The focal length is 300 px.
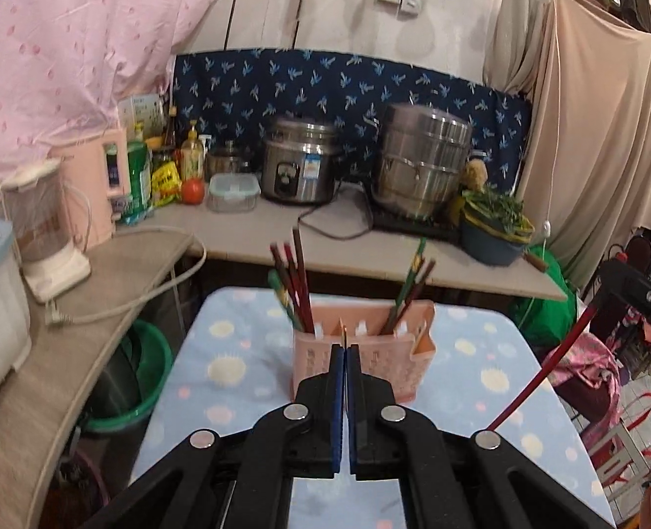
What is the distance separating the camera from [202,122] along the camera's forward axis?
42.46 inches

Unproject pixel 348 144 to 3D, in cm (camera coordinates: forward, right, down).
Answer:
(111.4, 8.4, -47.0)

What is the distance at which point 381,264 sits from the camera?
0.702 metres

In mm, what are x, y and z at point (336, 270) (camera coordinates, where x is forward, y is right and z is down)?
(672, 23, 12)

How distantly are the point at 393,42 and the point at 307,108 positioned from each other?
1.538 ft

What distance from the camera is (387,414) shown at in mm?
74

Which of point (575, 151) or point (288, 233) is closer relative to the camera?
point (288, 233)

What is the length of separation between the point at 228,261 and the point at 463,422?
634mm

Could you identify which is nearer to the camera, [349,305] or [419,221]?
[349,305]

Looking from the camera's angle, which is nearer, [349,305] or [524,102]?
[349,305]

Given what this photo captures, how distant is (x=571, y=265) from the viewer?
1.106 meters

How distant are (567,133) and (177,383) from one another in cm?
142.8

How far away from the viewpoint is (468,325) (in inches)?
23.23

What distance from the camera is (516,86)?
2.991ft

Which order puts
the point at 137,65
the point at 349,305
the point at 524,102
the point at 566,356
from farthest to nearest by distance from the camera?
the point at 524,102 → the point at 566,356 → the point at 137,65 → the point at 349,305

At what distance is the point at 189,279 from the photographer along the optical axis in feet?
2.663

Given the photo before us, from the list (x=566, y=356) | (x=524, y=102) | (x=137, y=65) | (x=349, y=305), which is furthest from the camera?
(x=524, y=102)

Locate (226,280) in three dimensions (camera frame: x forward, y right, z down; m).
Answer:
(0.784, -0.267, 0.042)

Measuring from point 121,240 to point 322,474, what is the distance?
0.706m

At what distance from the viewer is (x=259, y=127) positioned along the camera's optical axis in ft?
3.566

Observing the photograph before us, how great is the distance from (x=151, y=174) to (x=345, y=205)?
67.5 centimetres

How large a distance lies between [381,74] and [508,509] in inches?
46.79

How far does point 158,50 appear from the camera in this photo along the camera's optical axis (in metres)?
0.747
